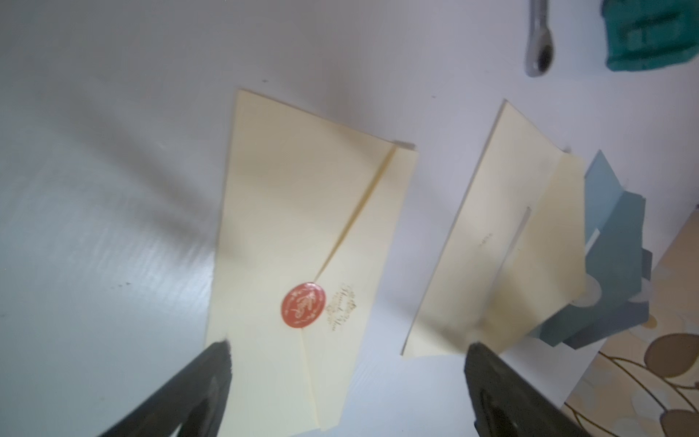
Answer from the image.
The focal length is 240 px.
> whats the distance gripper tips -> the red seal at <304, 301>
approx 0.072 metres
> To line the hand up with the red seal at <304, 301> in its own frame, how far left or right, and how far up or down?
The alignment correction needed for the red seal at <304, 301> in the tool frame is 0.029 metres to the left and 0.030 metres down.
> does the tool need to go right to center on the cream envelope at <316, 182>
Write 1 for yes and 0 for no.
0
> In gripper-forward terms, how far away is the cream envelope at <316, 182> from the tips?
Roughly 0.073 metres ahead of the tips.
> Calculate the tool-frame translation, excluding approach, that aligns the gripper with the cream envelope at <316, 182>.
You'd move 0.018 metres to the left and 0.041 metres up.
